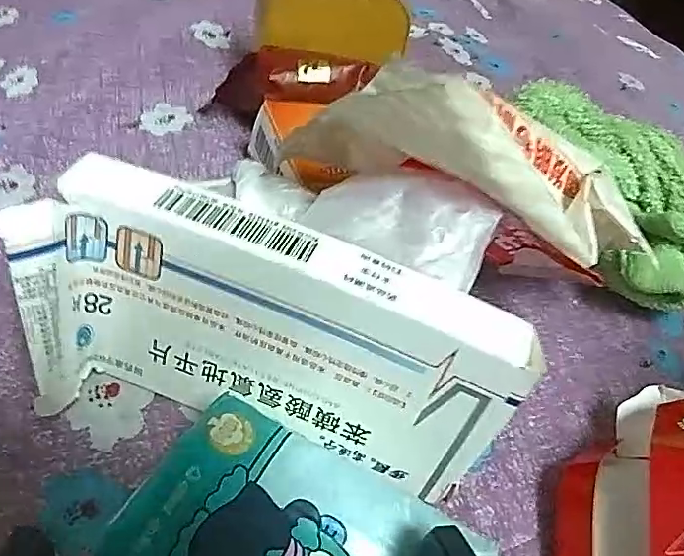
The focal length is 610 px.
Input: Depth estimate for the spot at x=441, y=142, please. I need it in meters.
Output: 0.131m
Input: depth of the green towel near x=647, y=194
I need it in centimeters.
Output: 21.1cm
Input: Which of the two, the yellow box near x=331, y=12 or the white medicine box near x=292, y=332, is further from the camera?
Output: the yellow box
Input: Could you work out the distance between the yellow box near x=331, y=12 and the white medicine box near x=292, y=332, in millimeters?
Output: 167mm
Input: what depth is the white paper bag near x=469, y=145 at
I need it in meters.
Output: 0.129m
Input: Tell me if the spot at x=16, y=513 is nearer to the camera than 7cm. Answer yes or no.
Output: no
